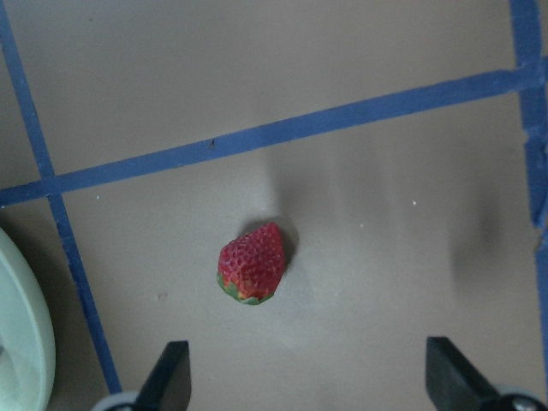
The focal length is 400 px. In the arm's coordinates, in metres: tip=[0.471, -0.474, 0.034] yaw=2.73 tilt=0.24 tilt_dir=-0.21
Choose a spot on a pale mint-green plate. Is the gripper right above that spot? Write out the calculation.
Pale mint-green plate: pixel (27, 355)
Going straight down, the gripper lands at: (319, 308)
Error right in the image ~ -0.175 m
Error up in the image ~ -0.041 m
Image right, in the arm's axes = (cos(yaw), sin(yaw)) = (cos(2.73), sin(2.73)) = (-0.916, 0.400)
Image up, in the arm's axes = (-sin(yaw), cos(yaw)) = (-0.400, -0.916)
Move = error right * image right + error up * image up = -0.175 * (-0.916, 0.400) + (-0.041) * (-0.400, -0.916) = (0.177, -0.032) m
Target = tip + move = (0.471, -0.474) + (0.177, -0.032) = (0.648, -0.506) m
Length of the move = sqrt(0.177**2 + (-0.032)**2) = 0.180 m
Lined up (within 0.02 m)? 0.180 >= 0.02, so no
